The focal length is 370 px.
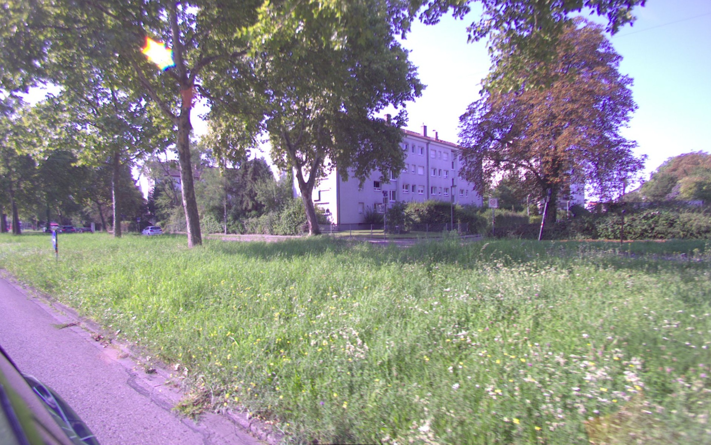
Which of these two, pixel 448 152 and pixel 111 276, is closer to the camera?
pixel 111 276

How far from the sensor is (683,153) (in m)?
72.2

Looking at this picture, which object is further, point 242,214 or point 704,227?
point 242,214

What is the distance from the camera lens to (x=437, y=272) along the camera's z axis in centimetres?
674

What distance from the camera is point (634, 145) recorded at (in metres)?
23.8

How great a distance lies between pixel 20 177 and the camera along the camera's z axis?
47486mm

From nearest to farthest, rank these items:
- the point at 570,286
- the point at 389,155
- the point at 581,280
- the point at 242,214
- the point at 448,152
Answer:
the point at 570,286, the point at 581,280, the point at 389,155, the point at 242,214, the point at 448,152

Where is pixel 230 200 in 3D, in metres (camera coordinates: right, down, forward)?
(-15.49, -2.66, 47.87)

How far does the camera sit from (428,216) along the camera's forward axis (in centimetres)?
3878

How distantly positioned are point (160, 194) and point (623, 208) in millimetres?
71134

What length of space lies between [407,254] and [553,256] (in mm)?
3037

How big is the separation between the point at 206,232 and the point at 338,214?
2190cm

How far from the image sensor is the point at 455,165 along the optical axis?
204ft

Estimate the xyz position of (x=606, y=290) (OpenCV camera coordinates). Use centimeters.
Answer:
(326, 85, 469)

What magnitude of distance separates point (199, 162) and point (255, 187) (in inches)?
784

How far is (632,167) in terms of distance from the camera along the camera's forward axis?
22708 mm

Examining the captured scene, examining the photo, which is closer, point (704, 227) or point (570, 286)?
point (570, 286)

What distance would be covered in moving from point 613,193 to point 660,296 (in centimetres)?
2210

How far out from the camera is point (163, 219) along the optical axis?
69.2m

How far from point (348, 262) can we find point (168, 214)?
64.3 m

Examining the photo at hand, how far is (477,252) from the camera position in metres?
8.13

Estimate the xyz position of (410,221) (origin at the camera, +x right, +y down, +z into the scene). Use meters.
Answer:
(5.71, 0.03, 35.03)

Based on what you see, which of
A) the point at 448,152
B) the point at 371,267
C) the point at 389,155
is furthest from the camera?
the point at 448,152
